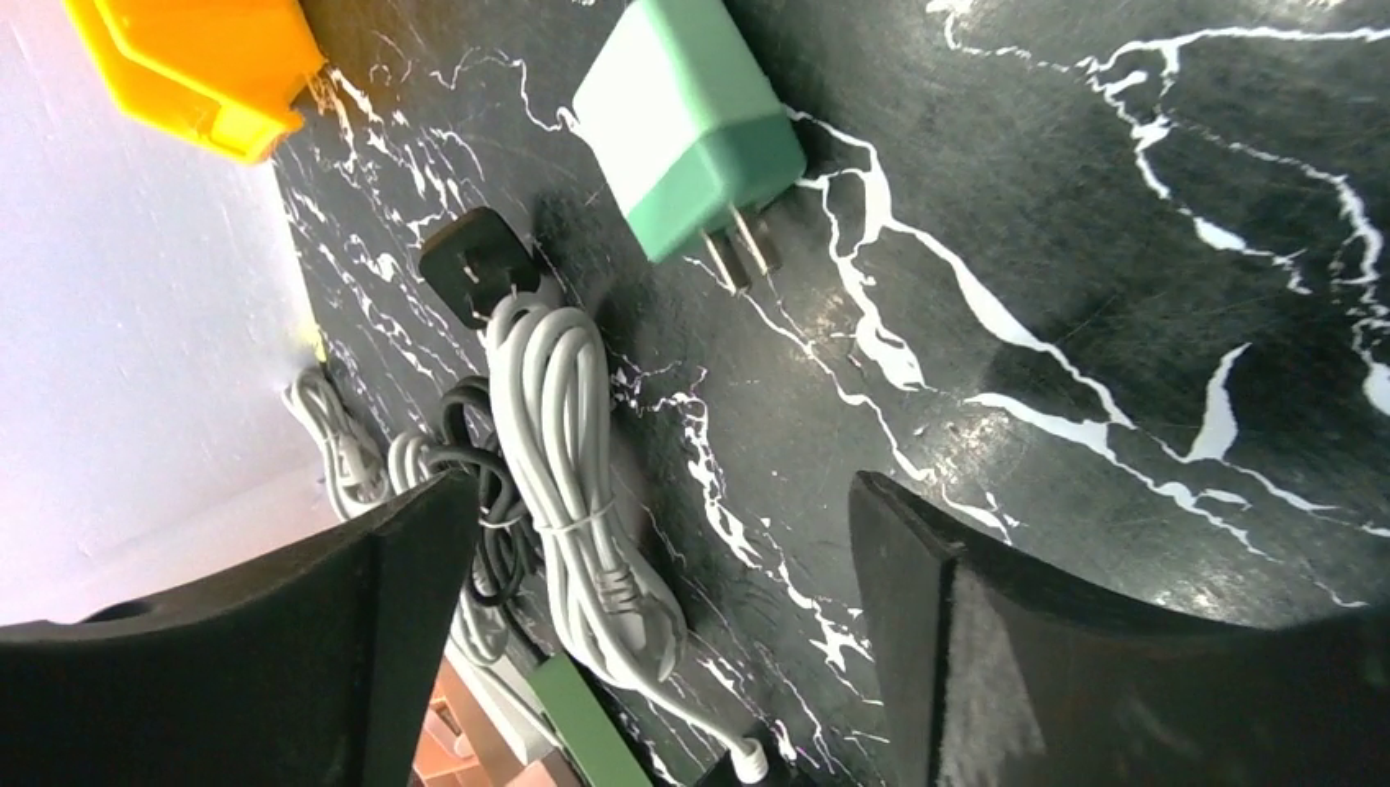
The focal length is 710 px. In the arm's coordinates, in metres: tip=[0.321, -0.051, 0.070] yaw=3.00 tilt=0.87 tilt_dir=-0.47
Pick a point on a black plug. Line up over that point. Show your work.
Black plug: at (477, 263)
Spot straight below the gripper: (834, 380)
Gap right in the image ≈ -0.133 m
Gap up in the image ≈ -0.004 m
Image right, in the arm's axes = (cos(yaw), sin(yaw)) = (cos(3.00), sin(3.00)) = (-0.990, 0.141)
Image up, in the arm's axes = (-sin(yaw), cos(yaw)) = (-0.141, -0.990)
Move = gap right · image right + gap up · image up = -0.133 · (-0.990, 0.141) + (-0.004) · (-0.141, -0.990) = (0.132, -0.015) m
Target = tip + move = (0.321, -0.051) + (0.132, -0.015) = (0.453, -0.066) m
Distance to move = √(0.132² + (-0.015)²) = 0.133 m
Already lined up (within 0.02 m)? 0.133 ≥ 0.02, so no
